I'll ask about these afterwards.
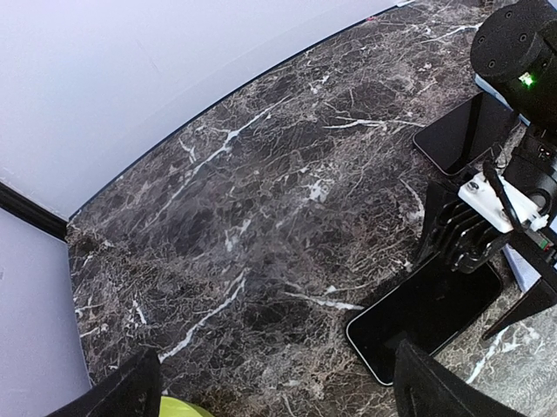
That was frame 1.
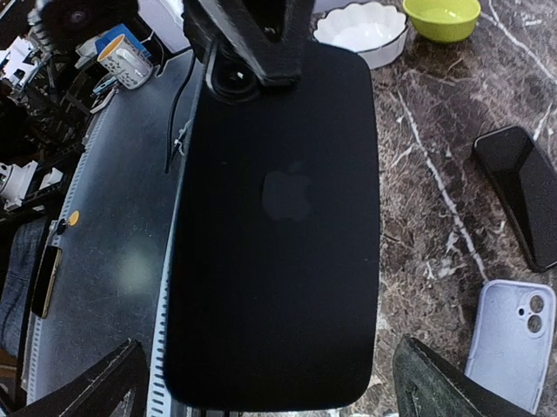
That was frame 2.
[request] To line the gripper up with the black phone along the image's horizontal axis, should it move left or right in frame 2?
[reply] right
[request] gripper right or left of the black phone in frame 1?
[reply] left
